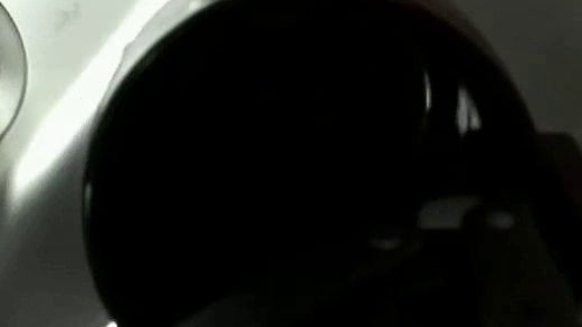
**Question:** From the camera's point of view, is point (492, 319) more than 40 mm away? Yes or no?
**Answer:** Yes

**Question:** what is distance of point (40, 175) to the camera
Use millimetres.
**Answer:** 462 mm

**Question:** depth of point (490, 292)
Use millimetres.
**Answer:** 101 mm

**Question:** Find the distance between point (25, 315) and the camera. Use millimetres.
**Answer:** 476 mm

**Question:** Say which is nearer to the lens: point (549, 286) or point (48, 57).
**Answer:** Point (549, 286)

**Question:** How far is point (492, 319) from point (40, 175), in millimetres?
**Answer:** 399 mm

